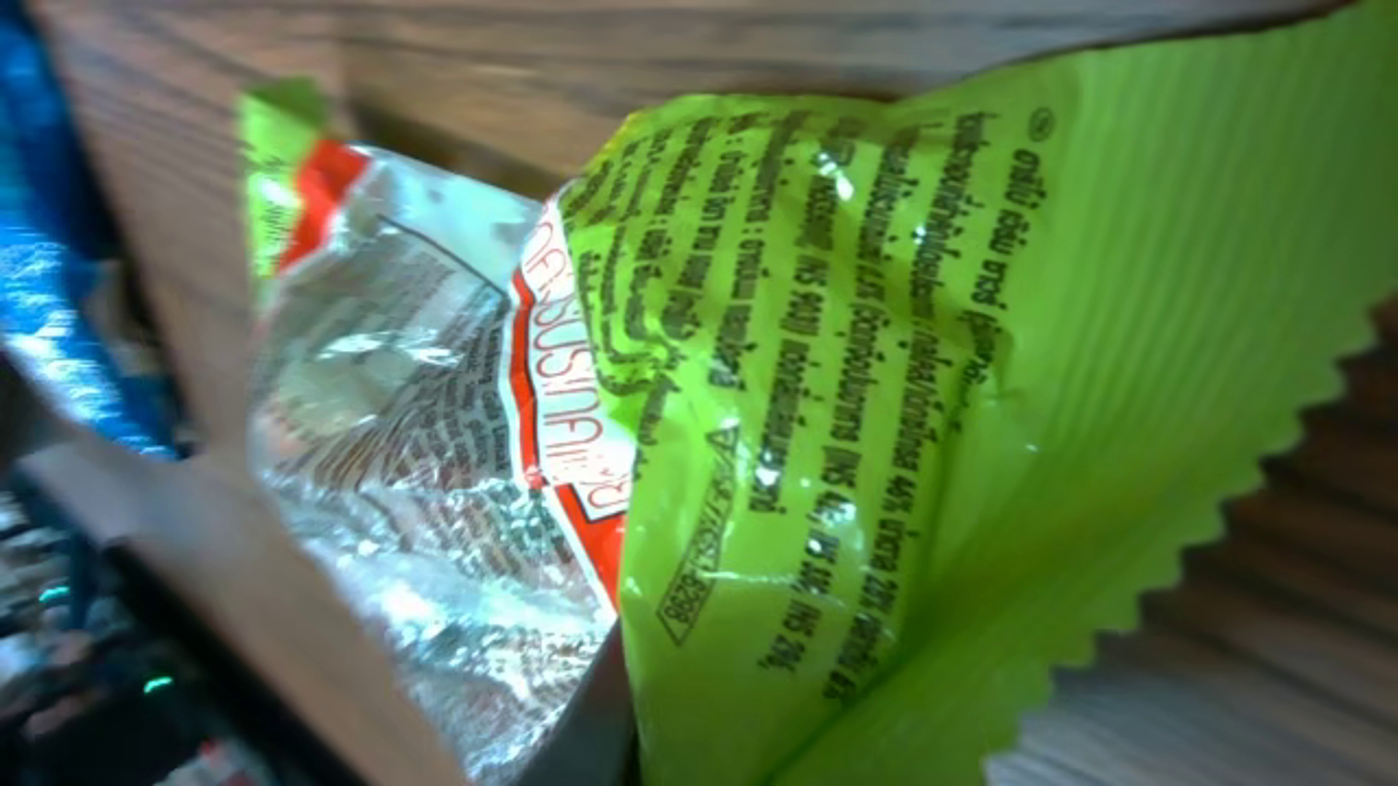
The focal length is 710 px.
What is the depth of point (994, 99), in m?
0.064
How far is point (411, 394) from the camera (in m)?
0.110
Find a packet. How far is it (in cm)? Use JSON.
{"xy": [973, 306], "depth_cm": 6.3}
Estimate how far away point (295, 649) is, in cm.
33.1
